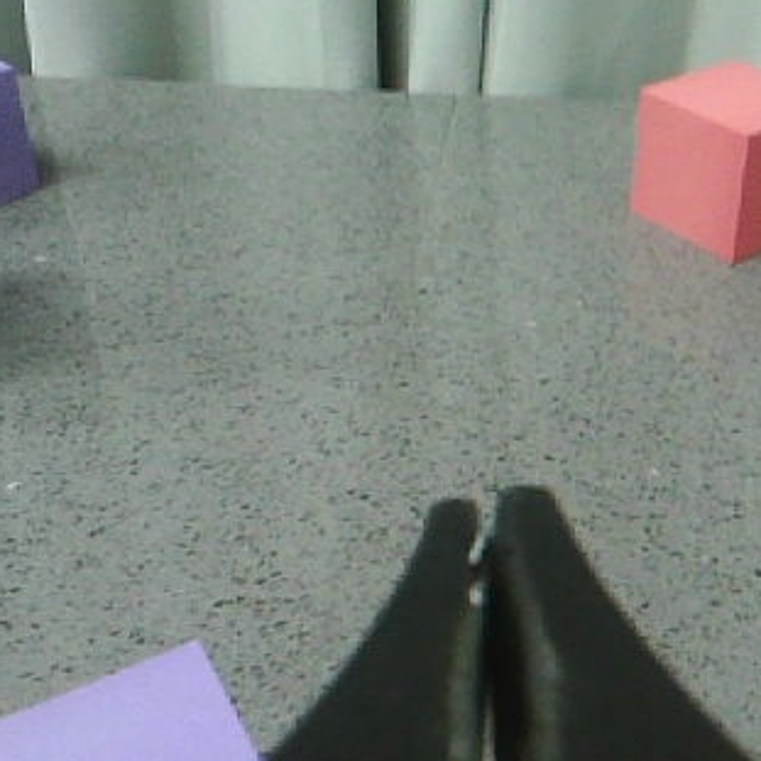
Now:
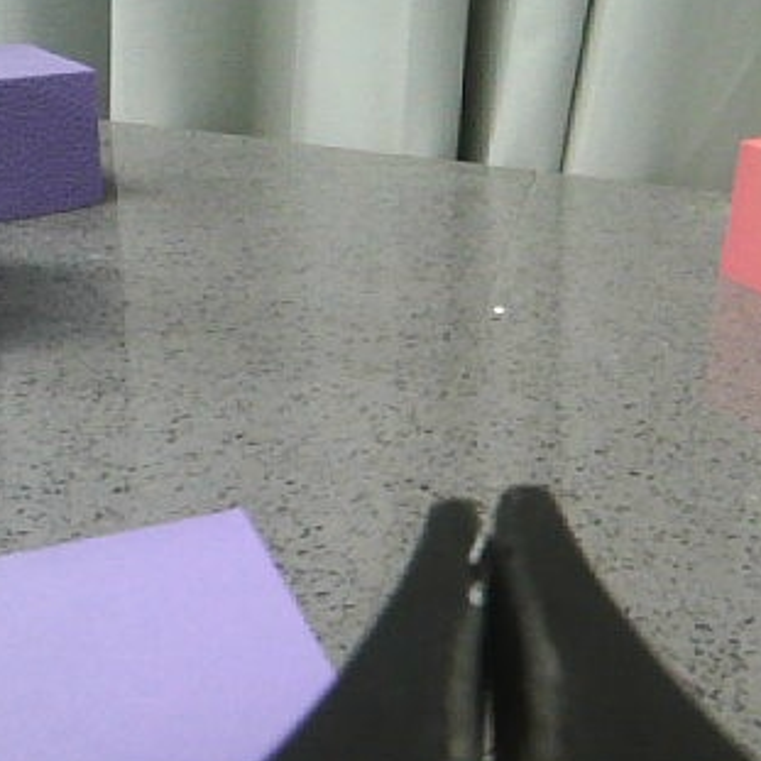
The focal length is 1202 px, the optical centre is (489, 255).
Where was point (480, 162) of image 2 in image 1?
[402, 89]
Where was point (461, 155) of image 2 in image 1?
[383, 77]
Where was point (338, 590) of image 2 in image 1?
[295, 618]
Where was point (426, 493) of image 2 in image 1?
[367, 502]
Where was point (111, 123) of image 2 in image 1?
[34, 80]
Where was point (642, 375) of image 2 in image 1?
[556, 344]
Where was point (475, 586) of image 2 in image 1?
on the gripper
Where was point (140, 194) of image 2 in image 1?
[74, 173]
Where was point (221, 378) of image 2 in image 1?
[173, 393]
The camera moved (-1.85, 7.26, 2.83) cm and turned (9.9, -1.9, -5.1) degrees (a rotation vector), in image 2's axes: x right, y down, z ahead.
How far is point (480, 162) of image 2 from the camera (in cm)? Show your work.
Match in image 1: (402, 89)
Lens distortion: small
With the camera's turn undone = (402, 89) rotated by (-9.9, 1.9, 5.1) degrees = (448, 292)
Shift in y = 292 - 162 = 130 px
Pixels from centre = 292 - 255 = 37 px
Depth = (focal length * move down - pixels from centre * move ahead) / shift = (1202 * 7.26 - 37 * 2.83) / 130 = (8726.52 - 104.71) / 130 = 8621.81 / 130 = 66.3 cm
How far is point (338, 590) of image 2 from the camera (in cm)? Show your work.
Match in image 1: (295, 618)
Lens distortion: small
With the camera's turn undone = (295, 618) rotated by (-9.9, 1.9, 5.1) degrees = (281, 838)
Shift in y = 838 - 590 = 248 px
Pixels from centre = 838 - 255 = 583 px
Depth = (focal length * move down - pixels from centre * move ahead) / shift = (1202 * 7.26 - 583 * 2.83) / 248 = (8726.52 - 1649.89) / 248 = 7076.63 / 248 = 28.5 cm
